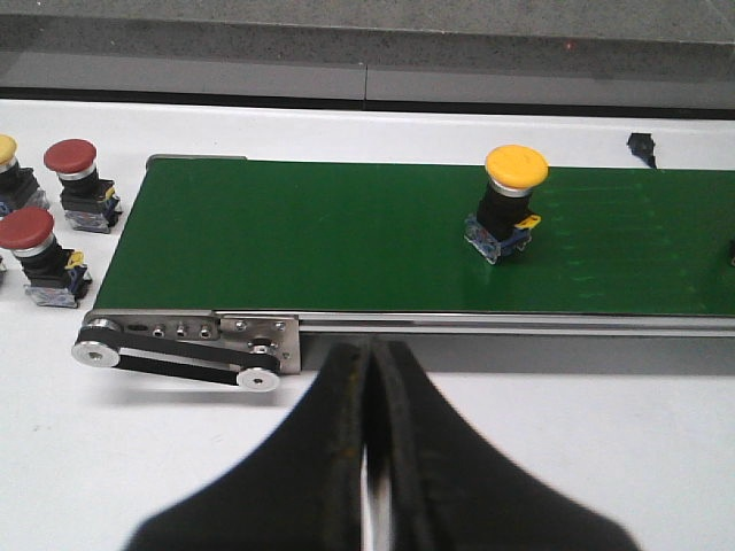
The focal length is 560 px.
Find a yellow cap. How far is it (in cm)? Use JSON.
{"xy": [519, 167], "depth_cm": 34.2}
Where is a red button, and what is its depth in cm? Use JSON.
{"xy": [70, 155], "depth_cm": 43.6}
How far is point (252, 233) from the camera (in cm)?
39.6
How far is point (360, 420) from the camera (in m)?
0.086
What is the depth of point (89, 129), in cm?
57.8
